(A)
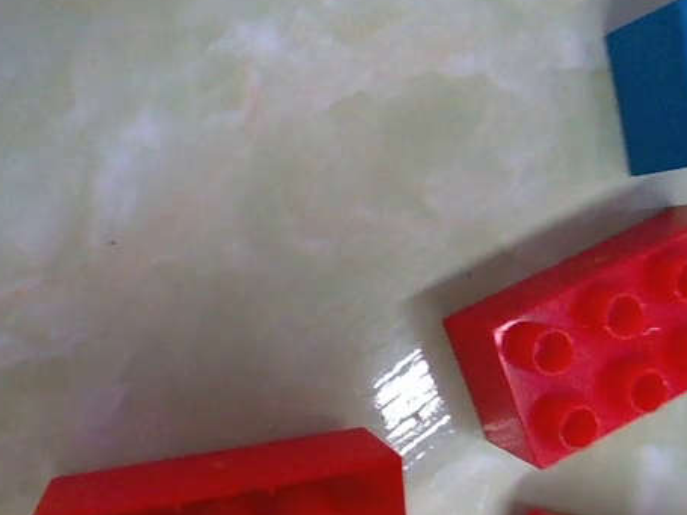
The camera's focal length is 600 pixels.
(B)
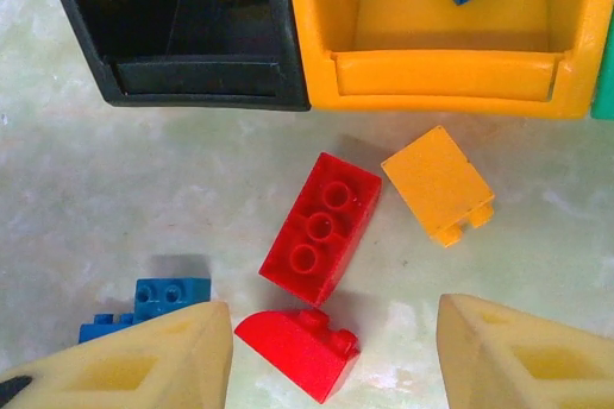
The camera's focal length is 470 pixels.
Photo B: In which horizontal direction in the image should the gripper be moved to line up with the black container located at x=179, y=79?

left

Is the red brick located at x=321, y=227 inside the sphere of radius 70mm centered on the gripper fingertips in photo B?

no

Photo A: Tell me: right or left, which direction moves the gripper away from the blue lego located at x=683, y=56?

left

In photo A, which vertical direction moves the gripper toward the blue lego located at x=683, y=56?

up

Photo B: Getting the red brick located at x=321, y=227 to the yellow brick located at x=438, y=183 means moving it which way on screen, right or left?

right

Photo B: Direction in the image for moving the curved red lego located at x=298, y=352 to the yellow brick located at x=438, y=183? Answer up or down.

up

